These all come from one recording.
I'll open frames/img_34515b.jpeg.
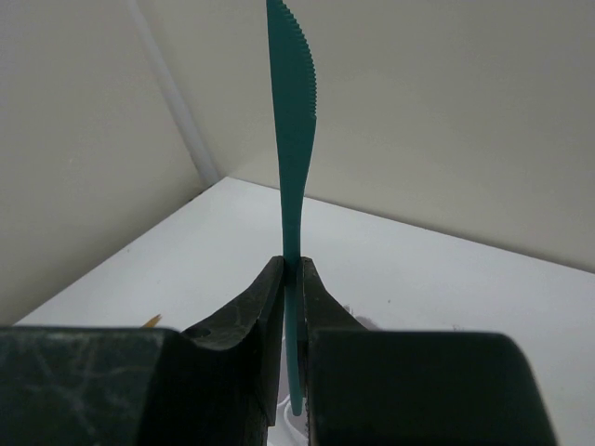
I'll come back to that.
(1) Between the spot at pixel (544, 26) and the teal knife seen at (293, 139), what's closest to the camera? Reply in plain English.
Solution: The teal knife seen at (293, 139) is closer to the camera.
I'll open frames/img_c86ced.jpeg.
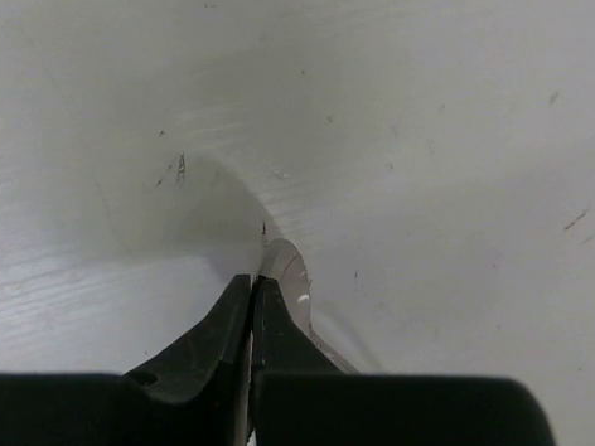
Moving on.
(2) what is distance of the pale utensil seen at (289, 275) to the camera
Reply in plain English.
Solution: Around 17.4 cm.
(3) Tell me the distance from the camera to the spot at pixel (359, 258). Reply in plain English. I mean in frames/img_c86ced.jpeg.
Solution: About 18.4 cm from the camera.
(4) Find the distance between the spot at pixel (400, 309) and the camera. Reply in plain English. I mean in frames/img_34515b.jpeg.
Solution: 43.7 cm, roughly.
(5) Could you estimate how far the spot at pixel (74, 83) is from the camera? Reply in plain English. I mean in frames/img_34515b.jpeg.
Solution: Around 61.4 cm.
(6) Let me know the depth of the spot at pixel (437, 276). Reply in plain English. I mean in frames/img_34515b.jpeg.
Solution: Depth: 46.6 cm.
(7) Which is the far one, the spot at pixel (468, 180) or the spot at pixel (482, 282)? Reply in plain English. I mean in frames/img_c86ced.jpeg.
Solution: The spot at pixel (482, 282) sits farther back.
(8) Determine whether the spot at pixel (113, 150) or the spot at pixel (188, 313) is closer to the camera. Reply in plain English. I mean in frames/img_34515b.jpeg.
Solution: The closer one is the spot at pixel (188, 313).
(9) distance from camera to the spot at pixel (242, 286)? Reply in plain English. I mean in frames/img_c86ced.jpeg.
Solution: 13.1 cm, roughly.
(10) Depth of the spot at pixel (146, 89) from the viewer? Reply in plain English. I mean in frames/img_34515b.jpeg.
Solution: Looks like 70.9 cm.
